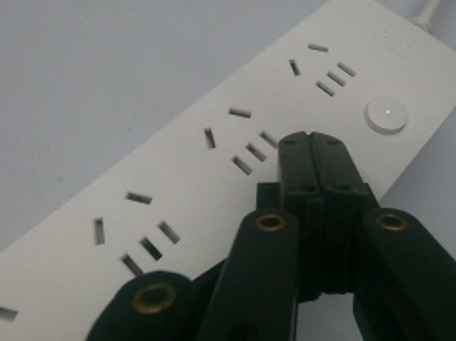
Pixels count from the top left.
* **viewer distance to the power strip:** 11.3 cm
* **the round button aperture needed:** 1.5 cm
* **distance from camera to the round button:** 12.4 cm
